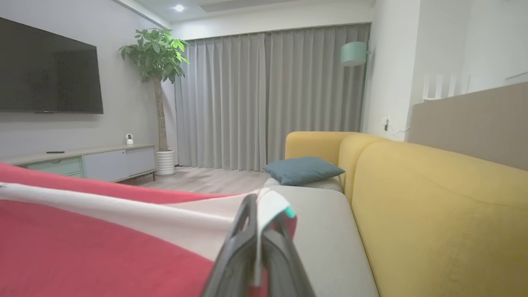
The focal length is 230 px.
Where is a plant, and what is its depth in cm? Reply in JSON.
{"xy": [155, 54], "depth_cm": 303.2}
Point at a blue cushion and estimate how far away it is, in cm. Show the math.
Location: (299, 171)
Edges: (271, 175), (337, 166)
Span in pixels = √((337 − 271)² + (175 − 166)²) = 67 px
True span ≈ 48.5 cm
Distance = focal length × true span / span in pixels = 230 × 48.5 / 67 = 166.5 cm
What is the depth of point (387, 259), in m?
0.632
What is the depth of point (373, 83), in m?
2.735
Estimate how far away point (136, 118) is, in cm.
324.2
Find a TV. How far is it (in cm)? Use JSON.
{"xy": [24, 70], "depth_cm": 189.6}
